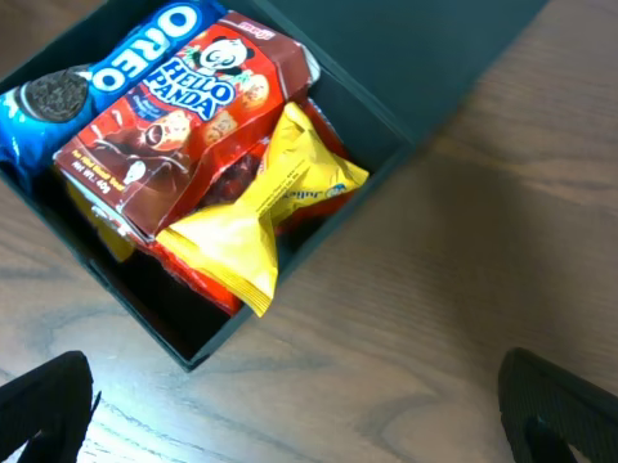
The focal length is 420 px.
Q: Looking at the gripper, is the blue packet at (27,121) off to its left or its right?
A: Left
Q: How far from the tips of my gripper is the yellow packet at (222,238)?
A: 12 cm
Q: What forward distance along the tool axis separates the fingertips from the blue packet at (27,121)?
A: 15 cm
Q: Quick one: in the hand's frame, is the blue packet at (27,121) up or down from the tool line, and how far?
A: Up by 3 cm
